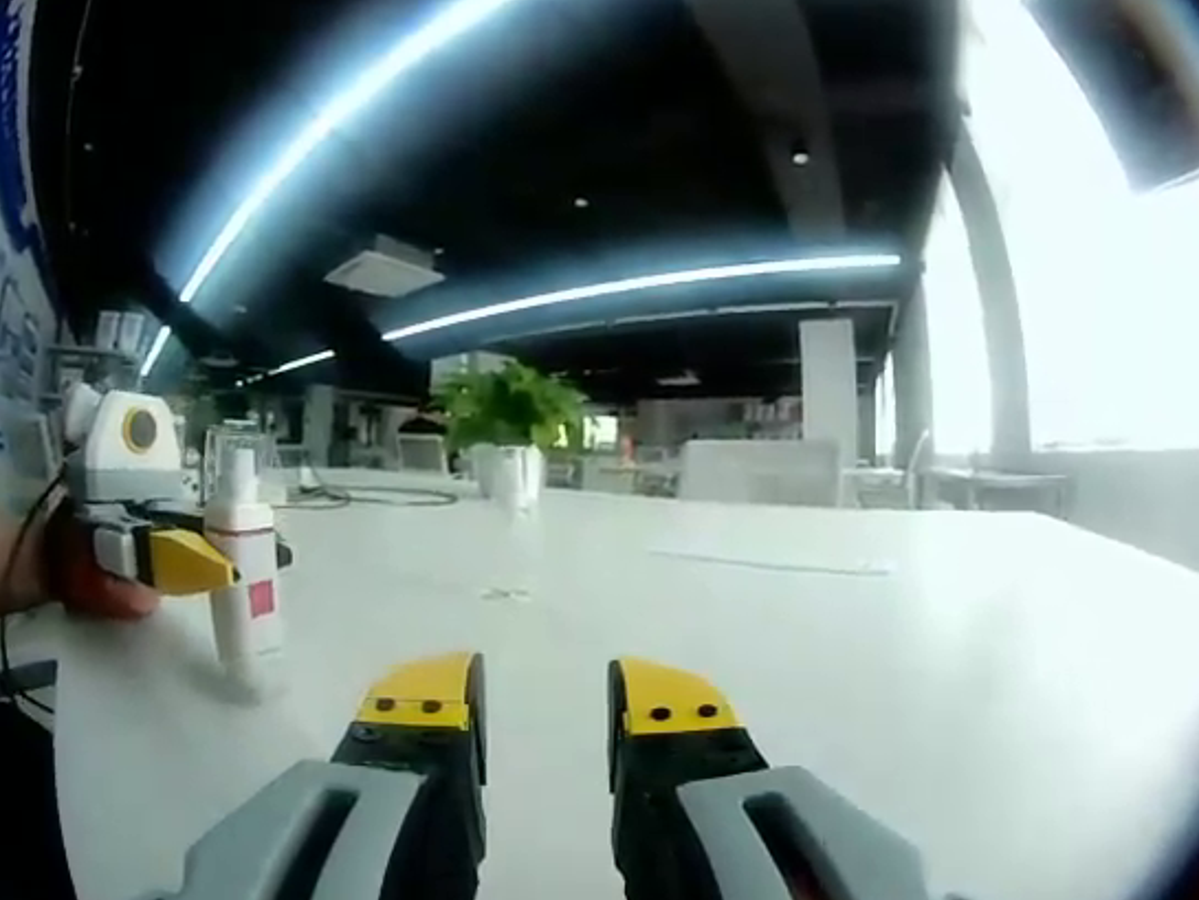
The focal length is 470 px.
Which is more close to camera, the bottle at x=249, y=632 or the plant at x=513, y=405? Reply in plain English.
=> Of the bottle at x=249, y=632 and the plant at x=513, y=405, the lower depth value goes to the bottle.
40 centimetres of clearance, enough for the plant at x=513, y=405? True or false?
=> True.
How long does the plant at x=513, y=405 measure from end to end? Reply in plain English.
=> End to end, the plant at x=513, y=405 spans about 31.3 centimetres.
